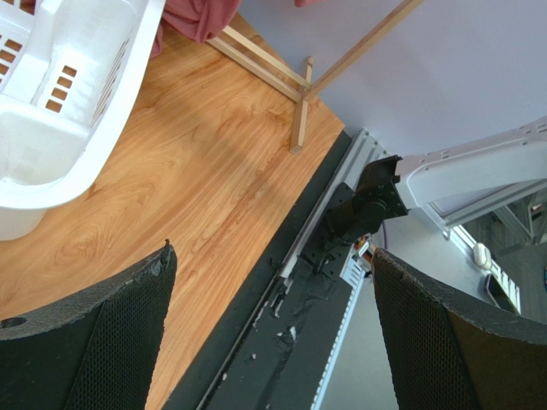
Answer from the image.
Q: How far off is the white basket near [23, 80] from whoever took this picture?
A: 0.374 meters
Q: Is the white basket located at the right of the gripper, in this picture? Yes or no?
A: No
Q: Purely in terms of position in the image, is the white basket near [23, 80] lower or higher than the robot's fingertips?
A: Higher
